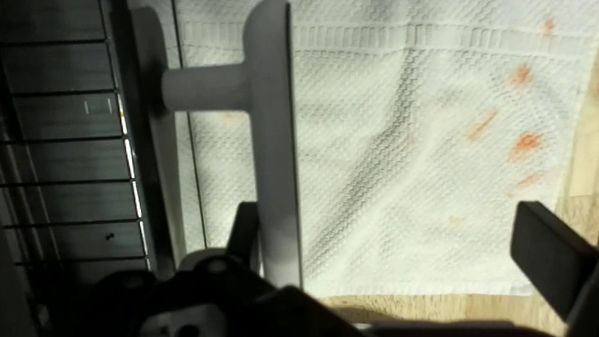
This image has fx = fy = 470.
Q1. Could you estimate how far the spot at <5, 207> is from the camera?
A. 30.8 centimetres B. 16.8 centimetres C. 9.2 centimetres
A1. A

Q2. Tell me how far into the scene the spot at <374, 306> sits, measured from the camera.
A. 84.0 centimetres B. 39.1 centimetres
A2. B

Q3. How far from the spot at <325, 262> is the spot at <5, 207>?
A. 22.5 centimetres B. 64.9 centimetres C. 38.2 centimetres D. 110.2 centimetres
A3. A

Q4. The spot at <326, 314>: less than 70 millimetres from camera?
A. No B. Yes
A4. A

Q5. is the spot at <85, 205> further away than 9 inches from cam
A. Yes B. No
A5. A

